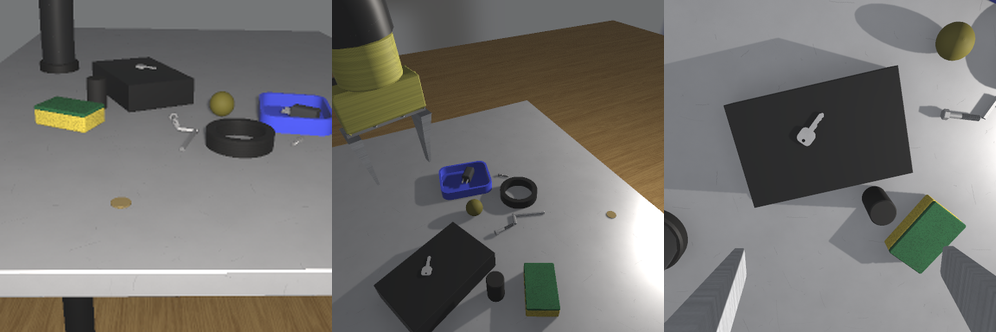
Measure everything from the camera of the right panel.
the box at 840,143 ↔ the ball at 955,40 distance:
171 millimeters
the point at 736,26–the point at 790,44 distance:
67 millimeters
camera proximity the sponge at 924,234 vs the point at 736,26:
the point at 736,26
